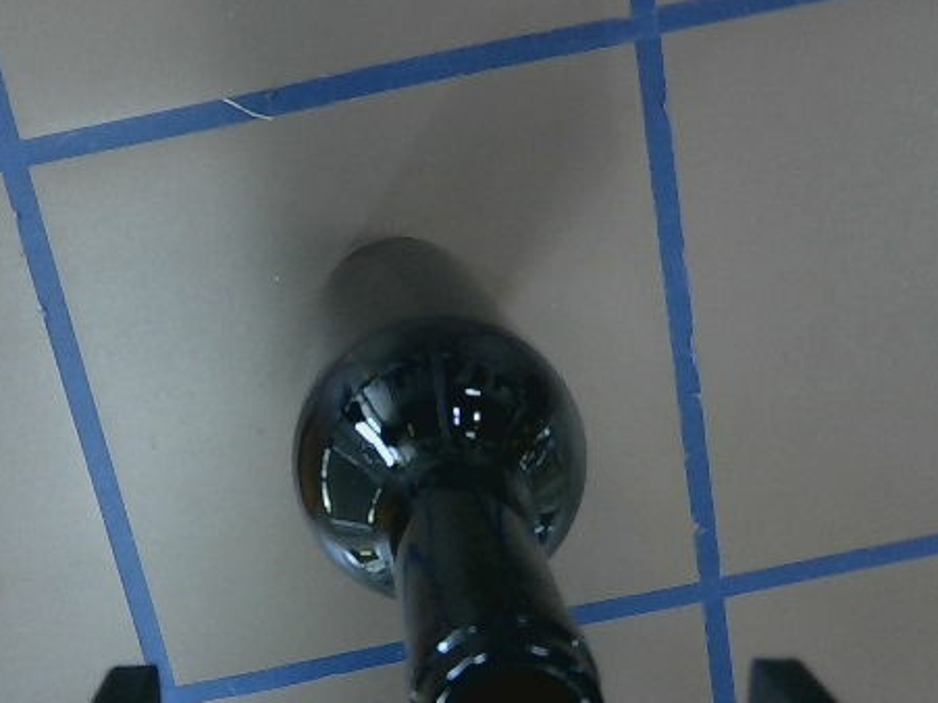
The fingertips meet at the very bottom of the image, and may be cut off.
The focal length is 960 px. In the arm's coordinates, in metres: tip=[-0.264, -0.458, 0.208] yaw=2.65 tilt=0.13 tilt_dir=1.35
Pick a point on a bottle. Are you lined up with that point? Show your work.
Bottle: pixel (439, 441)
Spot straight below the gripper: (448, 686)
Gap right in the picture ~ 0.004 m
Gap up in the picture ~ 0.022 m
Picture right, in the arm's axes = (cos(yaw), sin(yaw)) = (cos(2.65), sin(2.65)) = (-0.882, 0.472)
Picture up, in the arm's axes = (-sin(yaw), cos(yaw)) = (-0.472, -0.882)
Move = gap right * picture right + gap up * picture up = 0.004 * (-0.882, 0.472) + 0.022 * (-0.472, -0.882) = (-0.014, -0.018) m
New position = tip + move = (-0.264, -0.458) + (-0.014, -0.018) = (-0.278, -0.476) m
Distance to move = sqrt((-0.014)**2 + (-0.018)**2) = 0.023 m
Lined up (within 0.02 m)? 0.023 >= 0.02, so no
